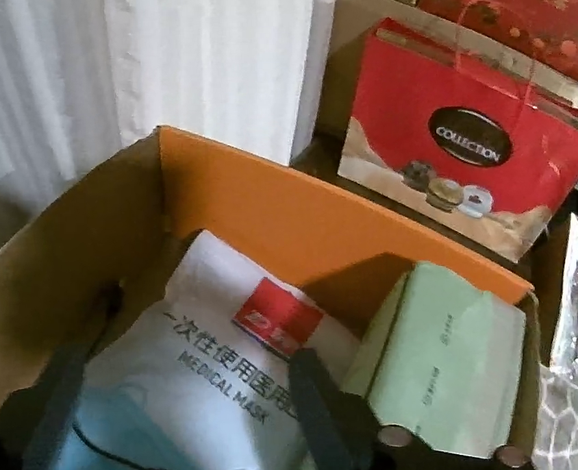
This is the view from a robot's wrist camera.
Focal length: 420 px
> In this image, is the surface at <519, 394> over 10 centimetres away from the camera? Answer yes or no.
yes
> How far back from the lens is the surface at <287, 256>, in cm? Don't use digits.
twenty-five centimetres
> From where the camera stands, is the surface at <437, 11> or the surface at <388, 388> closer?
the surface at <388, 388>
> How far away from the viewer does the surface at <110, 325> sit, in cm? Don't use digits.
twenty-three centimetres
> Roughly how far is the surface at <388, 388> from the surface at <287, 256> in the actual scene, in cm? Don't use digits.
twelve centimetres
> Let me check the distance from the surface at <110, 325> to the surface at <519, 394>. Measure in cm. Don't use digits.
twenty-three centimetres
> Work out whether the surface at <422, 380> or the surface at <455, 172> is the more distant one.
the surface at <455, 172>
